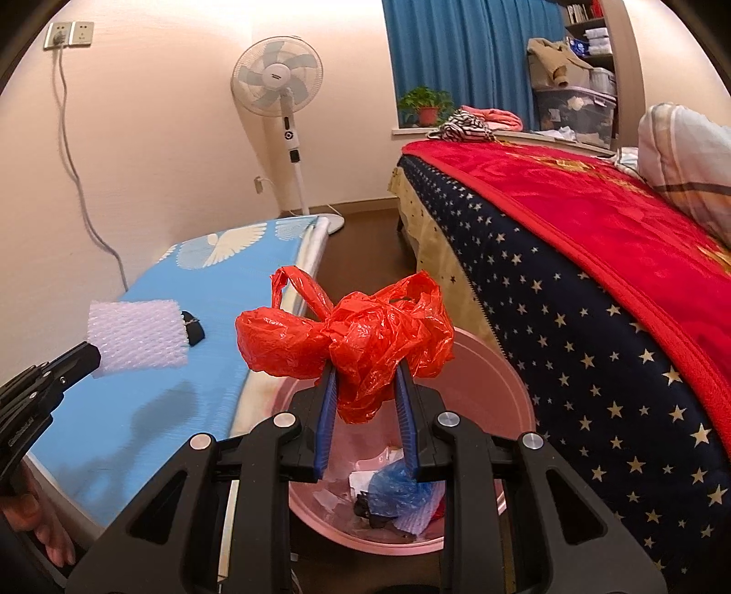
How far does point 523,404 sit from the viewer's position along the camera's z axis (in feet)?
0.719

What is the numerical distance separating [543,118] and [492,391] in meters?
2.570

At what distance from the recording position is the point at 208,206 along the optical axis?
884 mm

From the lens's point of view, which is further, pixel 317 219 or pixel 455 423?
pixel 317 219

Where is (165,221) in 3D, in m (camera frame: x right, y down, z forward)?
(-0.585, -0.230, 0.649)

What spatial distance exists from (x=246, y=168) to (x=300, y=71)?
21.87 inches

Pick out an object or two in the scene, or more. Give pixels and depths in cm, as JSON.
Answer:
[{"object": "pink bin", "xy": [494, 366], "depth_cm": 27.1}, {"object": "crumpled orange plastic bag", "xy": [360, 338], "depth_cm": 11.1}]

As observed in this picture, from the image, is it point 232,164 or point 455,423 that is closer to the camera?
point 455,423

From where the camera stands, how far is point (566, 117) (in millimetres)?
1379

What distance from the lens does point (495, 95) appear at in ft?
5.498

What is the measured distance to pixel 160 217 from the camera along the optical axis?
62.1cm

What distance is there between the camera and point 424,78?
165.0 centimetres

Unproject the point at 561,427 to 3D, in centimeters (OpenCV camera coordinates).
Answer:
(15.1, 9.8, 16.0)

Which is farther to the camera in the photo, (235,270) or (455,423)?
(235,270)

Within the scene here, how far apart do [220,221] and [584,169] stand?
1.210 meters

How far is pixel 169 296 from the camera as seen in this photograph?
0.451 meters

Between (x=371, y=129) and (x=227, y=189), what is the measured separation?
0.895 m

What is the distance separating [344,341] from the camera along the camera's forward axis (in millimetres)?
110
